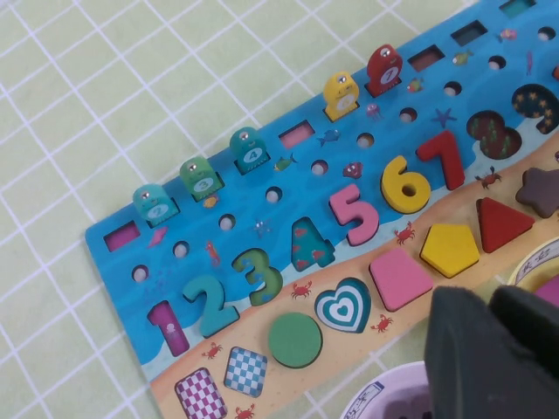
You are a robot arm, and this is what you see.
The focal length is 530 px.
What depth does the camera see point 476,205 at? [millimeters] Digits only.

357

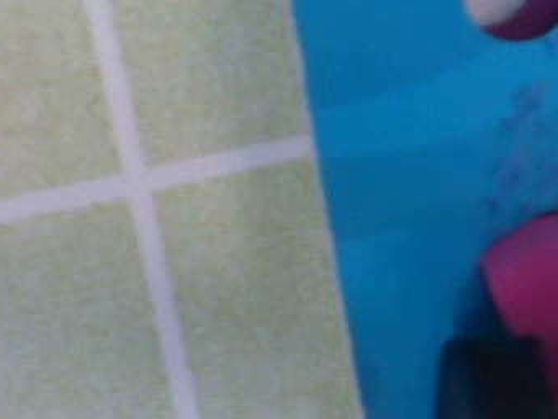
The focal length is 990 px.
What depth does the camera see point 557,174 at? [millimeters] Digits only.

115

